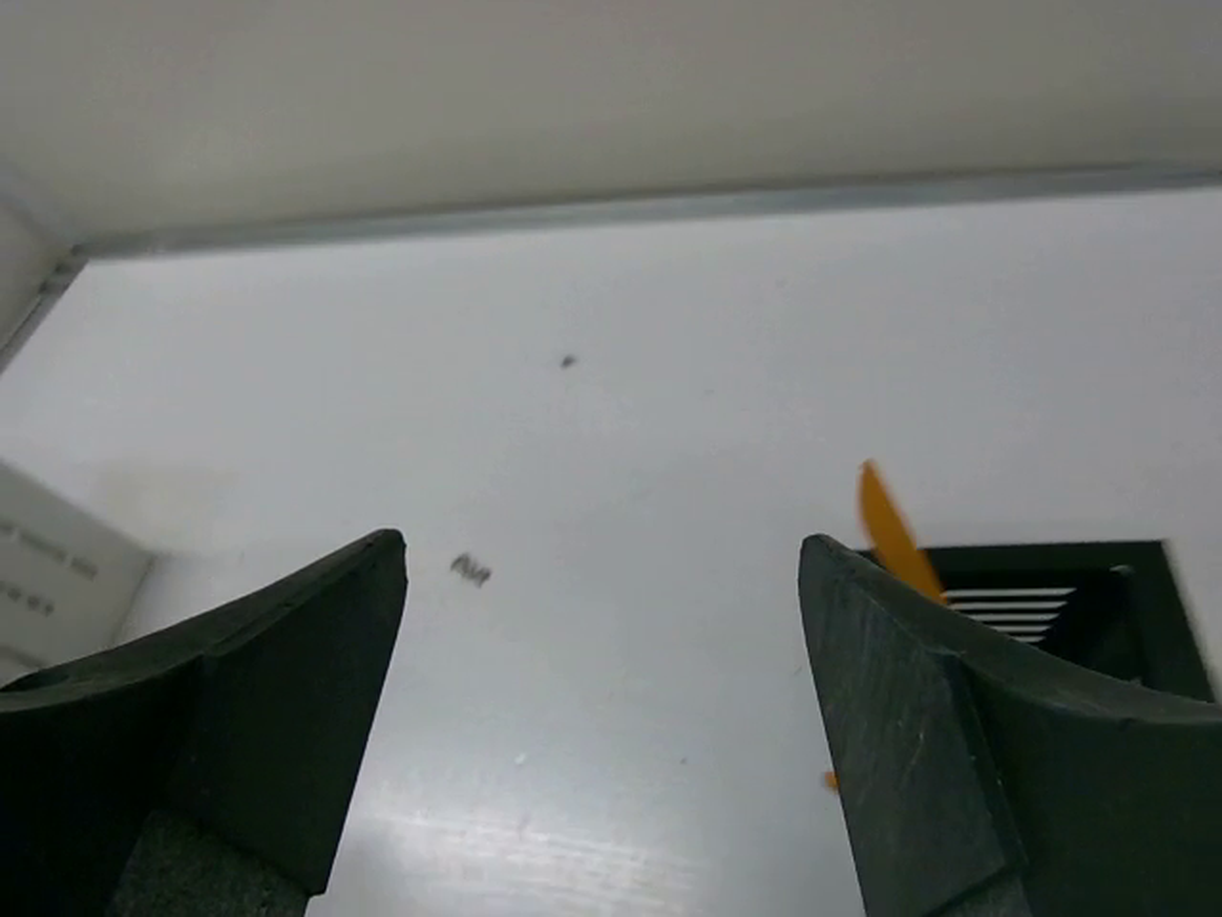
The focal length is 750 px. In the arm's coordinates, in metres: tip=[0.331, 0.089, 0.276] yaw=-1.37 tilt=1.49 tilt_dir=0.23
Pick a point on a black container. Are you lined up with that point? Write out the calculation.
Black container: at (1070, 597)
Going straight down, the gripper lands at: (752, 802)
Error right in the picture: about 0.133 m
Error up in the picture: about 0.044 m
Picture right, in the arm's axes = (cos(yaw), sin(yaw)) = (cos(-1.37), sin(-1.37)) = (0.199, -0.980)
Picture up, in the arm's axes = (-sin(yaw), cos(yaw)) = (0.980, 0.199)
Move = error right * picture right + error up * picture up = 0.133 * (0.199, -0.980) + 0.044 * (0.980, 0.199) = (0.070, -0.122) m
Target = tip + move = (0.331, 0.089) + (0.070, -0.122) = (0.401, -0.033) m
Length of the move = sqrt(0.070^2 + (-0.122)^2) = 0.141 m
Lined up (within 0.02 m)? 0.141 >= 0.02, so no
